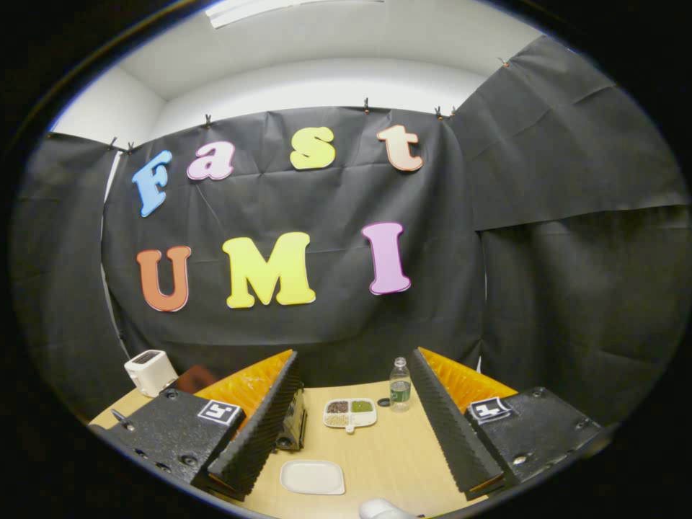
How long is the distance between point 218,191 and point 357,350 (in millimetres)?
954

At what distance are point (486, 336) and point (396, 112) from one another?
1371mm

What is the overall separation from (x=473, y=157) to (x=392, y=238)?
24.32 inches

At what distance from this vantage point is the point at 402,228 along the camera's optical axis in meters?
0.918

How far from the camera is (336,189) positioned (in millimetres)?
940

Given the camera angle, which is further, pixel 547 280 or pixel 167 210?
pixel 167 210

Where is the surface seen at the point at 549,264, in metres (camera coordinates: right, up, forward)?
(0.661, -0.015, 0.536)

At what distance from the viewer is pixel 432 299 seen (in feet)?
3.008

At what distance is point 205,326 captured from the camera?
793 millimetres

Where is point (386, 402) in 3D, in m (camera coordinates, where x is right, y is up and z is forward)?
(0.125, -0.520, 0.605)

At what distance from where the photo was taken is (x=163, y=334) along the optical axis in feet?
2.483

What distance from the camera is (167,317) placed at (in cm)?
77.0

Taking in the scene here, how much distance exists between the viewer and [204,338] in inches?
30.91

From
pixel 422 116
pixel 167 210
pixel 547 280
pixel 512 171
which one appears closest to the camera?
pixel 547 280

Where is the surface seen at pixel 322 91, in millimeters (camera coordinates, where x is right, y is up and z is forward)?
(-142, 1088, 980)

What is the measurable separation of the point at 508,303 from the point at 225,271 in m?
1.140

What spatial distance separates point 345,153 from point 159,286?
1.075m

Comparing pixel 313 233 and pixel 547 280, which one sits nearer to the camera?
pixel 547 280

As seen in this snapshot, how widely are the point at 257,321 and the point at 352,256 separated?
472 mm

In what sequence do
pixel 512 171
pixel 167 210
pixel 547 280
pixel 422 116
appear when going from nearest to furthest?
1. pixel 547 280
2. pixel 512 171
3. pixel 167 210
4. pixel 422 116

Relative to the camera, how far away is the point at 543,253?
1.844 feet

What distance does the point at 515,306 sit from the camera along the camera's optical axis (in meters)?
0.703

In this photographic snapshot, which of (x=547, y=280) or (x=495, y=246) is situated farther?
(x=495, y=246)
